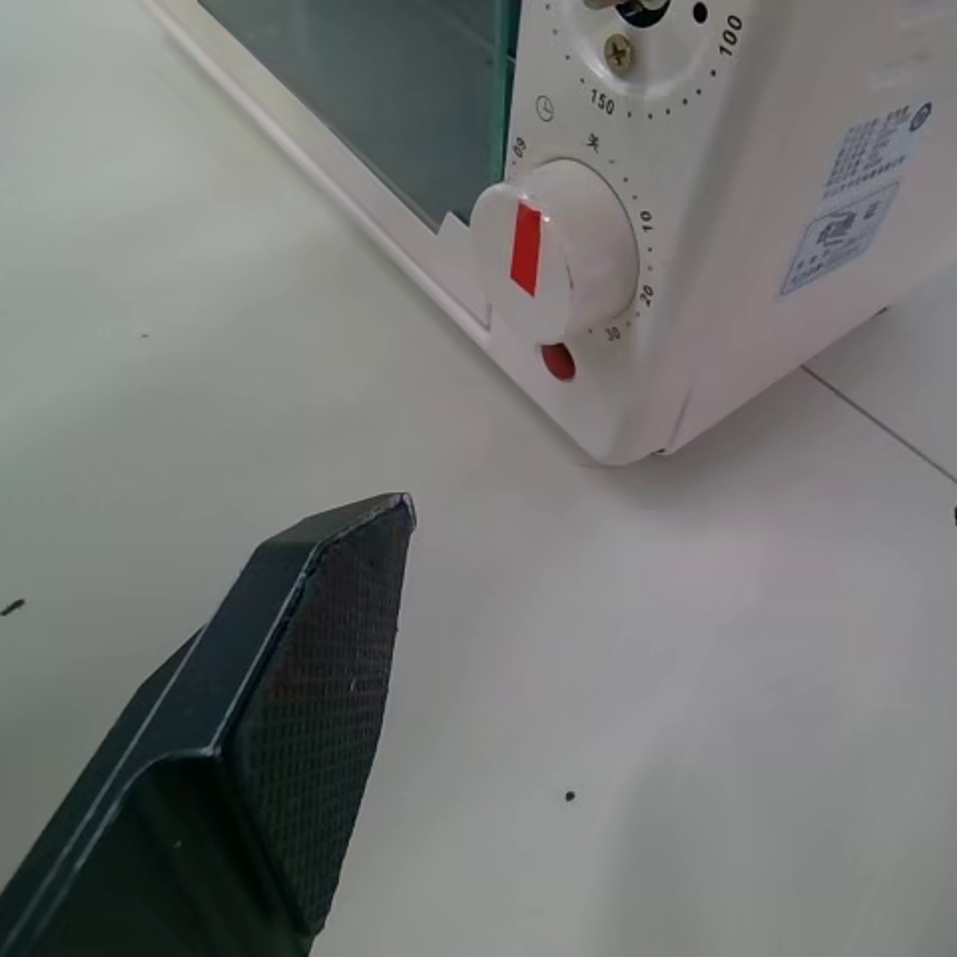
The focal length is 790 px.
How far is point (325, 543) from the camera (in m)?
0.078
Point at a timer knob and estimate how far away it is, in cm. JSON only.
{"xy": [555, 244], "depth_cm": 16.8}
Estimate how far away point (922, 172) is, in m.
0.199
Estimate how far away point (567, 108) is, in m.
0.167
